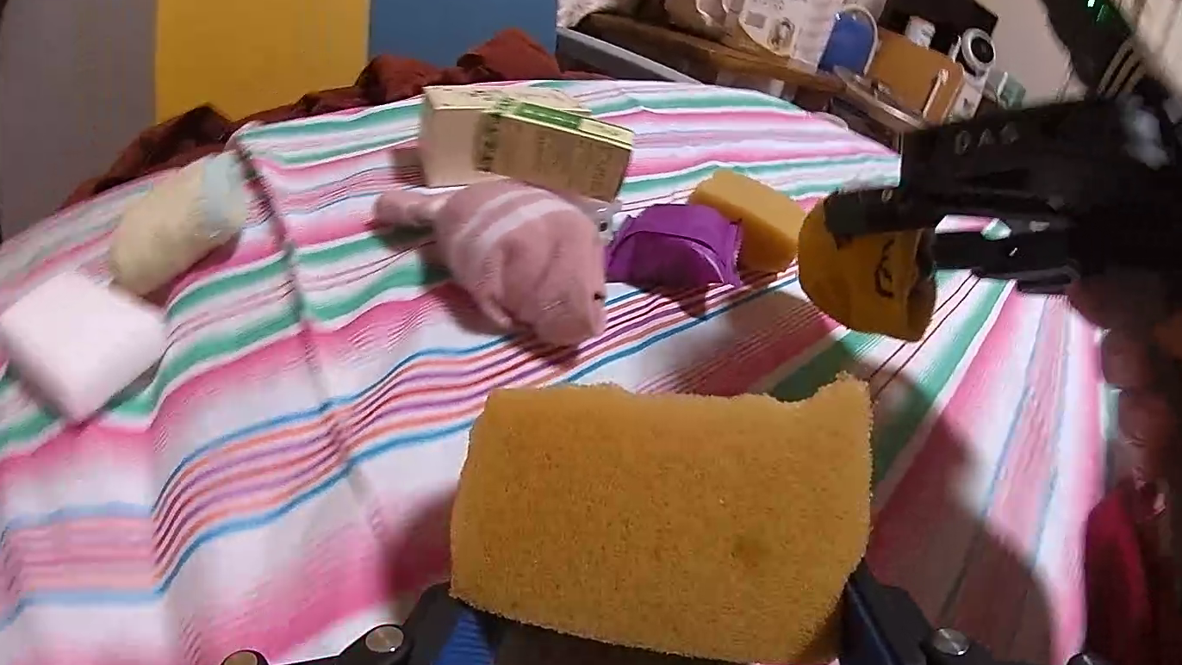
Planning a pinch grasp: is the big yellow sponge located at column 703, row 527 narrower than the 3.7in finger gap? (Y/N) Y
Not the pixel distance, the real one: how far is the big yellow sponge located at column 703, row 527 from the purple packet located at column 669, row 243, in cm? 17.1
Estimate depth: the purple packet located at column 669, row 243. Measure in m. 0.231
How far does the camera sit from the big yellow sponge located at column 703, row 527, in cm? 8.5
